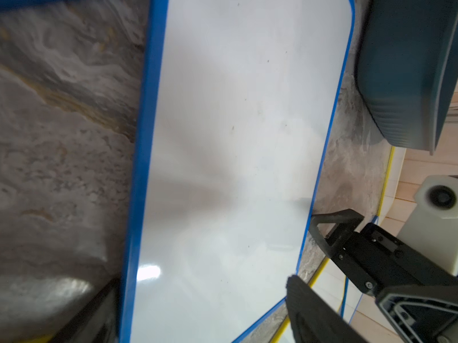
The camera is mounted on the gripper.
the whiteboard @ 232,149 vertical offset from gripper line, tool frame: 48 millimetres up
the whiteboard @ 232,149 side relative to gripper (left/right): Right
the whiteboard @ 232,149 forward distance from tips along the approach axis: 49 millimetres
